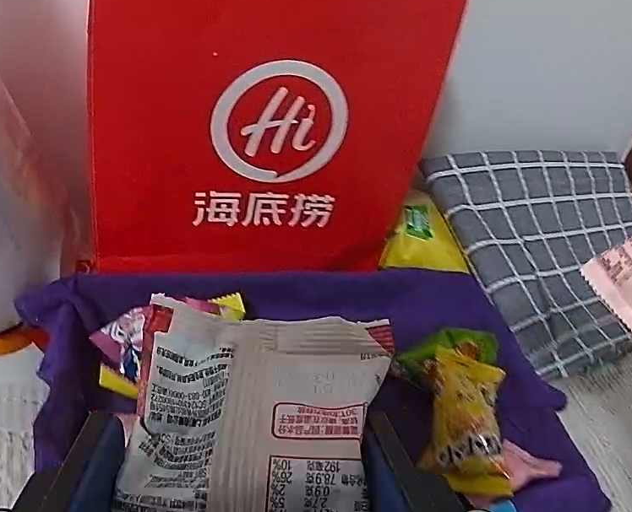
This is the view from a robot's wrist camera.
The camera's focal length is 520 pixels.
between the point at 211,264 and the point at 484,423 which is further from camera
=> The point at 211,264
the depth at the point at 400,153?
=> 35.6 centimeters
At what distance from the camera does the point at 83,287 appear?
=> 32.3 centimeters
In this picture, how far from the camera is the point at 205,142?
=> 30.0 centimeters
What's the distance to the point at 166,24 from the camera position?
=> 24.4 centimeters
